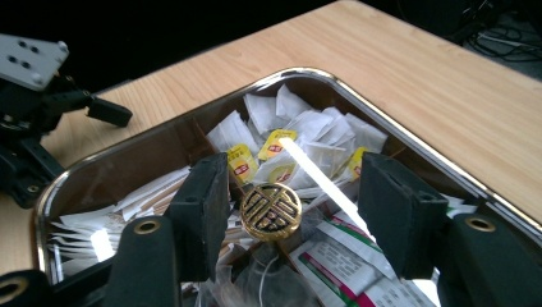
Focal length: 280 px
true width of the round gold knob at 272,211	1.3 inches
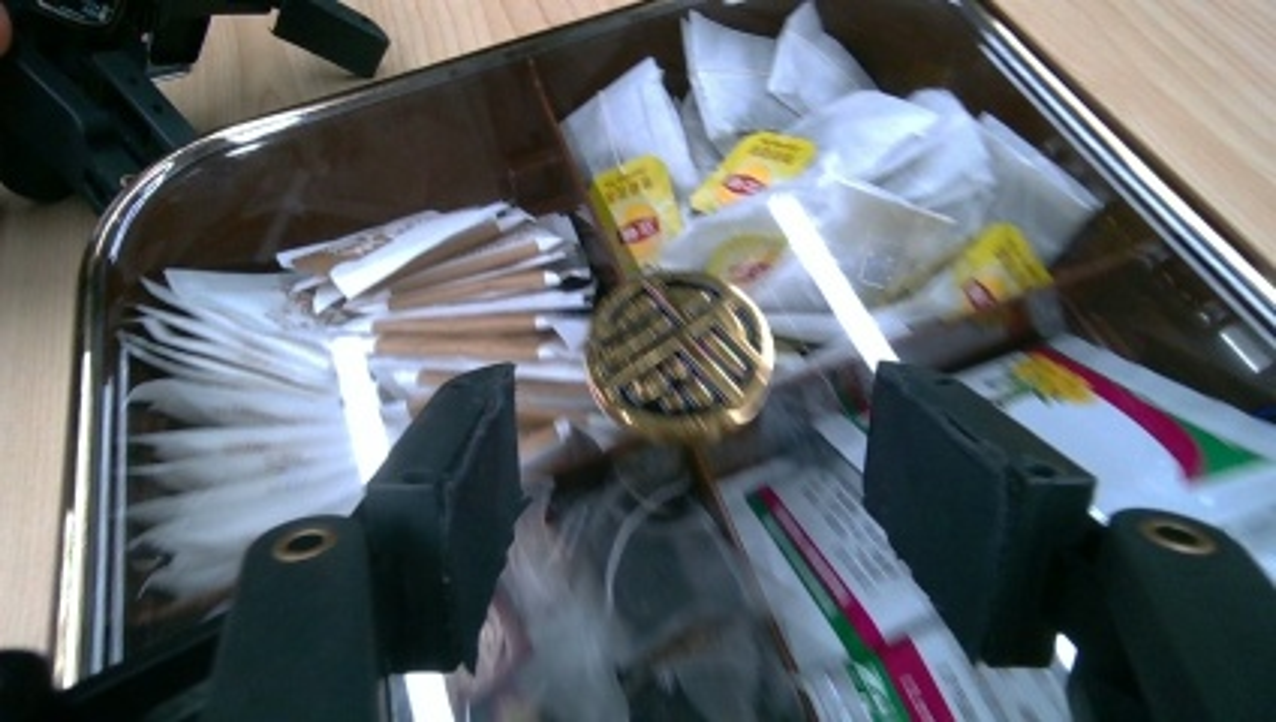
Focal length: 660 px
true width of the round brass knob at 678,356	1.3 inches
